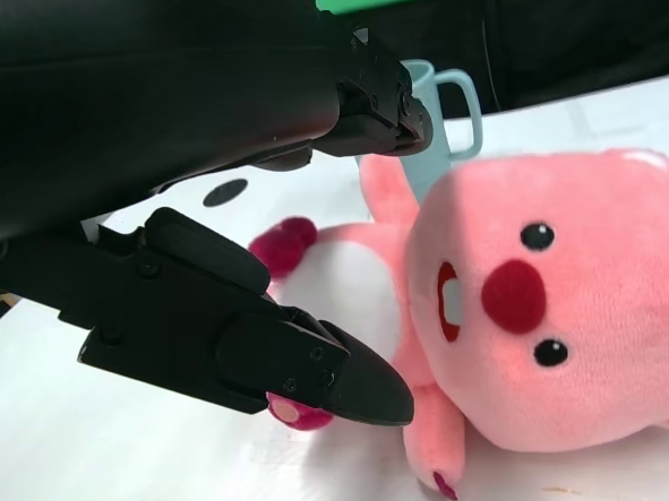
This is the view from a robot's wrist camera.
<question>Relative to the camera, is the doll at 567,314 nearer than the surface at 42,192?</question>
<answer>Nope</answer>
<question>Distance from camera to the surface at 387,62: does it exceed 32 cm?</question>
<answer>Nope</answer>
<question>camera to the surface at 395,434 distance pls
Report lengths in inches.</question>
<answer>About 8.4 in from the camera.</answer>
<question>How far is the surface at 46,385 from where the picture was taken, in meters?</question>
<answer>0.343 m or so.</answer>
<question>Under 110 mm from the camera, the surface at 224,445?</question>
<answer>Nope</answer>
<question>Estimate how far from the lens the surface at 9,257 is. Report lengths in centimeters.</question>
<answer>About 7.0 cm from the camera.</answer>
